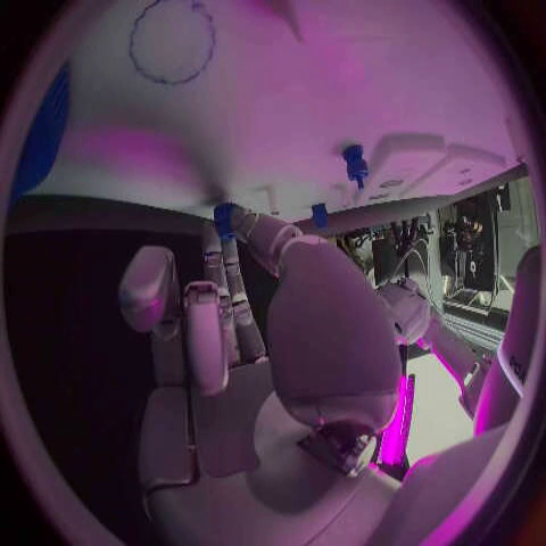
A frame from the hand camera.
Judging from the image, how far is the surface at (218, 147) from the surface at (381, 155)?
It comes to 0.107 meters.
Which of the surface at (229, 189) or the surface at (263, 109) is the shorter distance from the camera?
The surface at (263, 109) is closest.
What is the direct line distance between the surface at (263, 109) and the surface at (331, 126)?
Roughly 0.036 meters.
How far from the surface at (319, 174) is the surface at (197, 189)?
It comes to 0.092 meters.
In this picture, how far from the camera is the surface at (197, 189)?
It's about 0.096 meters away.
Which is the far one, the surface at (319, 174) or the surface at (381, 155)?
The surface at (319, 174) is further.
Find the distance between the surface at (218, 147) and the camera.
Somewhere near 0.065 meters.
